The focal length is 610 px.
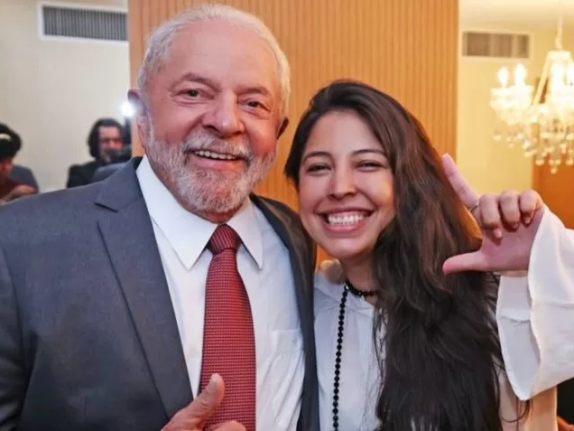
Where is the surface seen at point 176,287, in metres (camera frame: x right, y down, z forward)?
(-0.20, 0.13, 1.07)

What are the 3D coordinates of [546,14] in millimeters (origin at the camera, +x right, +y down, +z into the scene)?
(2132, -1649, 5116)

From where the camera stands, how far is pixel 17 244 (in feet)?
3.11

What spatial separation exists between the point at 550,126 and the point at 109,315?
3537mm

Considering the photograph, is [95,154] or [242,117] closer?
[242,117]

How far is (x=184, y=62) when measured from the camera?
1.08 meters

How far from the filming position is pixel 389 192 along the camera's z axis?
1.18 metres

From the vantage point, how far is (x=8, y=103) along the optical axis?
4544 mm

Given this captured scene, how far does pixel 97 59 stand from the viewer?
188 inches

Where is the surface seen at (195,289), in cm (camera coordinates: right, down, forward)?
(-16, 13, 108)

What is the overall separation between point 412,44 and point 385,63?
0.39ft

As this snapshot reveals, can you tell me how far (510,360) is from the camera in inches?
41.6

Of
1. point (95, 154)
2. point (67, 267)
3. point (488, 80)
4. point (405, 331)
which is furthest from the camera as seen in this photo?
point (488, 80)

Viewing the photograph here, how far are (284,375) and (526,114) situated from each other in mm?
3200

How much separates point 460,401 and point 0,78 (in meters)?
4.45

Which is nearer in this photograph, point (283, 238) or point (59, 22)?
point (283, 238)

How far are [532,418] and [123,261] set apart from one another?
0.79 meters

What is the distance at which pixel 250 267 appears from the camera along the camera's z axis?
118 cm

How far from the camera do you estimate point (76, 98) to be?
474 centimetres

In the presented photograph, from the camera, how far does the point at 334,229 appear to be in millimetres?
1172

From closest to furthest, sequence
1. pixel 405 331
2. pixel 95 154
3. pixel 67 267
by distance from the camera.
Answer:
pixel 67 267
pixel 405 331
pixel 95 154

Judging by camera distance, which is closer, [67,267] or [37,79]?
[67,267]

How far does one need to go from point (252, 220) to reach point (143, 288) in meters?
0.30
